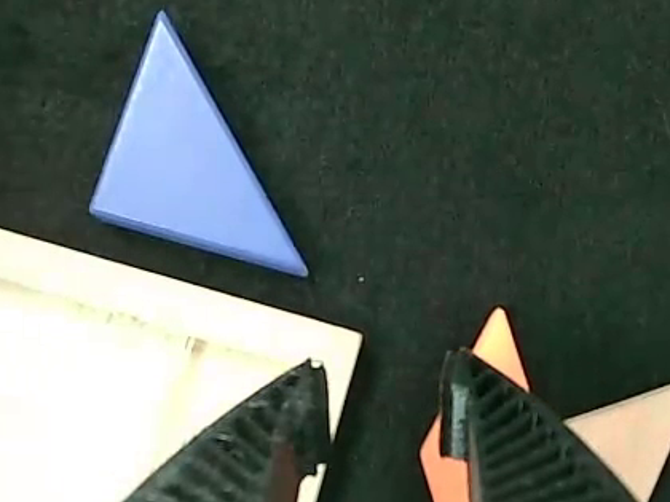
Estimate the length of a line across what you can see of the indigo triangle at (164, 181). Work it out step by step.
Real span ~ 3.3 cm
Opposite edges: (99, 217), (236, 142)
Apparent span = sqrt((236 - 99)**2 + (217 - 142)**2) = 156 px
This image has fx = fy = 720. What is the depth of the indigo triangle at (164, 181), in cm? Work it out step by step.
Depth = focal length * real span / apparent span = 720 * 3.3 / 156 = 15.2 cm
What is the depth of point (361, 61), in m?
0.17
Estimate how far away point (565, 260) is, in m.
0.16
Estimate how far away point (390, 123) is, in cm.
16.4
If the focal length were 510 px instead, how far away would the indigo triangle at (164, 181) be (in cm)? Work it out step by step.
Depth = focal length * real span / apparent span = 510 * 3.3 / 156 = 10.8 cm
